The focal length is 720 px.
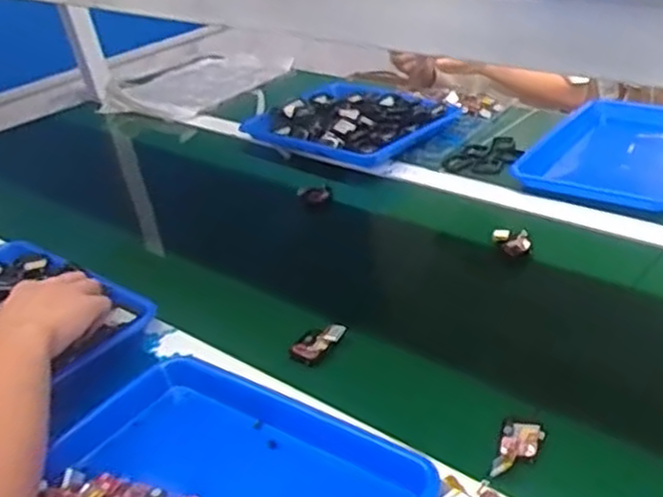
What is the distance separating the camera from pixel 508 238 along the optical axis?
33.68 inches

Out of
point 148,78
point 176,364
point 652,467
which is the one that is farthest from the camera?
point 148,78

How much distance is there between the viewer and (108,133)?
63.44 inches

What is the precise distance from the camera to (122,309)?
33.86 inches

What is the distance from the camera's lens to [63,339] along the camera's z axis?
0.731 m

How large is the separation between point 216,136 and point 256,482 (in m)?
0.888

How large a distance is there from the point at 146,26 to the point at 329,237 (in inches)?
31.03

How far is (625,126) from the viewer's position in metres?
1.085

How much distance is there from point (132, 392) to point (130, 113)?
0.903 metres

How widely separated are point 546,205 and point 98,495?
612 millimetres

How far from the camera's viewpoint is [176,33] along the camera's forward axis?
214.3 cm

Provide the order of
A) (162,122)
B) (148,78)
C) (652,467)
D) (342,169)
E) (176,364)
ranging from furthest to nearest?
(148,78) → (162,122) → (342,169) → (176,364) → (652,467)

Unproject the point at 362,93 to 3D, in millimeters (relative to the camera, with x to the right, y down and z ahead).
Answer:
(61, -280, 1290)

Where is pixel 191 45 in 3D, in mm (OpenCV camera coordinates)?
(-400, -615, 2247)

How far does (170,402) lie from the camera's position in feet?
2.441

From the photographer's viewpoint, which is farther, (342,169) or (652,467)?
(342,169)

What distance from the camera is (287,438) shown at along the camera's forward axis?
667 mm

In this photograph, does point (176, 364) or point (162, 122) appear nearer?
point (176, 364)

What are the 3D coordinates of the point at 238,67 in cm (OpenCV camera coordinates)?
(-18.5, -39.0, 157.8)

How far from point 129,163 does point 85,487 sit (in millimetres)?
1162

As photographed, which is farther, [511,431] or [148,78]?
[148,78]

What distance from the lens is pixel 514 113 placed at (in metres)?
1.208

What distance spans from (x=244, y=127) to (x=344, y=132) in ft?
0.632
